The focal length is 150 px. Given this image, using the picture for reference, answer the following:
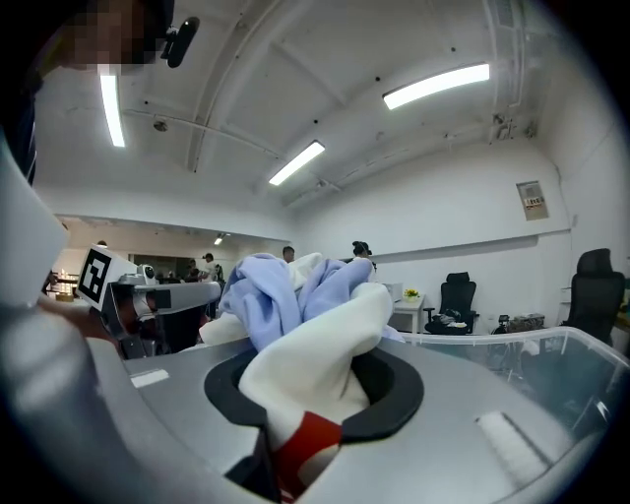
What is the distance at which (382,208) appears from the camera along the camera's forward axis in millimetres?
2494

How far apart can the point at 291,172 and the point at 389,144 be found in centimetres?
167.2

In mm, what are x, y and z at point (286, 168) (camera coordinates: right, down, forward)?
(-435, -1320, 2072)

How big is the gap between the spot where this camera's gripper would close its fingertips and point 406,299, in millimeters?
2021

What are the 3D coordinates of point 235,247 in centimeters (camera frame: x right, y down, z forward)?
(-334.3, -31.2, 581.3)

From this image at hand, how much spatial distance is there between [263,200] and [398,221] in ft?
10.13

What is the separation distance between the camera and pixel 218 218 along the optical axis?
2.76 metres

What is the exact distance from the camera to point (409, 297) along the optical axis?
1.64 meters

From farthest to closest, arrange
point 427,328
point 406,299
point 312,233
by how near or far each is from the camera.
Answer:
point 312,233 > point 406,299 > point 427,328

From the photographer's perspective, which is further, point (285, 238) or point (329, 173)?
point (285, 238)

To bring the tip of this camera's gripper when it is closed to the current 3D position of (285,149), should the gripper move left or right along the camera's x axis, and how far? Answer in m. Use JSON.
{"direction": "left", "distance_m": 0.519}

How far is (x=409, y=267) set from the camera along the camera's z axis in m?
2.20

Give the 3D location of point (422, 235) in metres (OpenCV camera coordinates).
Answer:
(1.669, -0.300, 2.015)

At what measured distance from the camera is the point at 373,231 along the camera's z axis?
2629 mm

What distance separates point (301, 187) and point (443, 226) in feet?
9.94

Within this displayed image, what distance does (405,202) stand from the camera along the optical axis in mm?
2199

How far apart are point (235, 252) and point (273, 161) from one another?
4.40 metres

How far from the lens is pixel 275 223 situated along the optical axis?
3.73m

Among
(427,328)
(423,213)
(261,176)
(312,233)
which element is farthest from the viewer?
(312,233)

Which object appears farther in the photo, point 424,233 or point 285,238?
point 285,238

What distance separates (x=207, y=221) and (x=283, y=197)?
2083mm

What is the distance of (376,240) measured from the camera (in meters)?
2.60

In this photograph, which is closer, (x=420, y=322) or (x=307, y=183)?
(x=420, y=322)

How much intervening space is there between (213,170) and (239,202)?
0.93 m

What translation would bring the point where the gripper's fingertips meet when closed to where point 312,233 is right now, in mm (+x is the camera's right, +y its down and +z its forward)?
(-66, -592, 3645)

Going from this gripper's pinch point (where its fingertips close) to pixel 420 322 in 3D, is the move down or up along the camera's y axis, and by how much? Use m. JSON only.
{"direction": "down", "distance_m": 0.964}

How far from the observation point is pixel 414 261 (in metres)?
2.13
